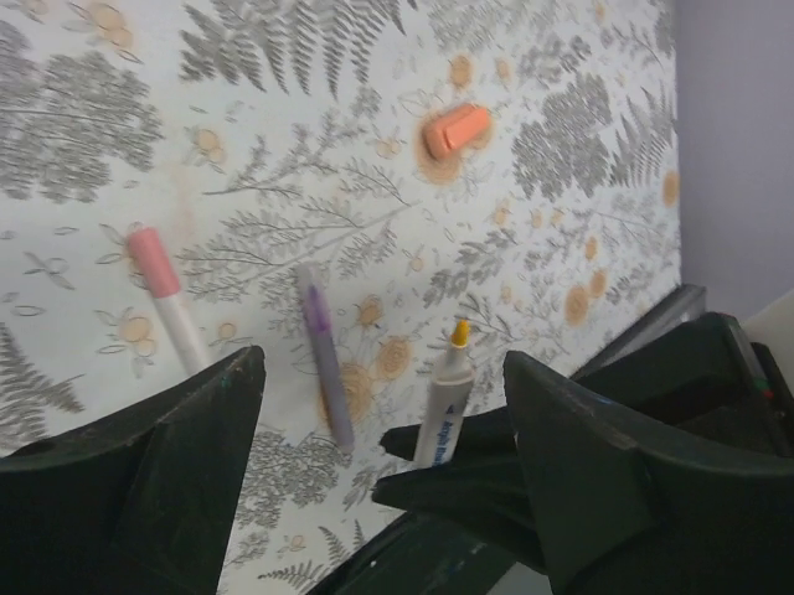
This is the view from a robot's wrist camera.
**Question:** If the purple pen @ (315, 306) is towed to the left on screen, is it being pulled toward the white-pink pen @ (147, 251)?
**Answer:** yes

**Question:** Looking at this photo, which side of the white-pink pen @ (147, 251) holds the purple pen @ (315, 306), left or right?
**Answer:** right

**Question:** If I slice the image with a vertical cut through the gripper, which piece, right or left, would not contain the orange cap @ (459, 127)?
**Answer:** left

